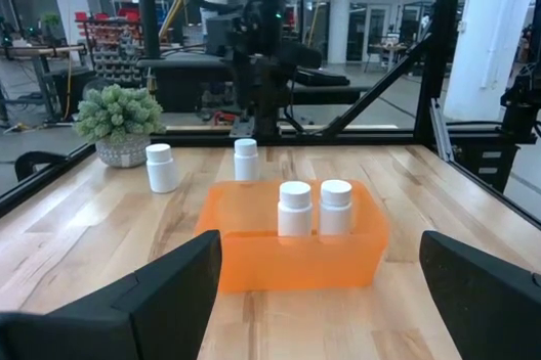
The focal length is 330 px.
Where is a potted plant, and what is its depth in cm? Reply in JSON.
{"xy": [120, 111], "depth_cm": 59.4}
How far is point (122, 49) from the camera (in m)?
3.147
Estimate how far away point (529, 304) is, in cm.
6.4
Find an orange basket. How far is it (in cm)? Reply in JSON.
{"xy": [271, 262], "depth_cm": 32.9}
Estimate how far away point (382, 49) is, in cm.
395.6
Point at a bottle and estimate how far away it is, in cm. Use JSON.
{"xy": [336, 188], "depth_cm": 38.4}
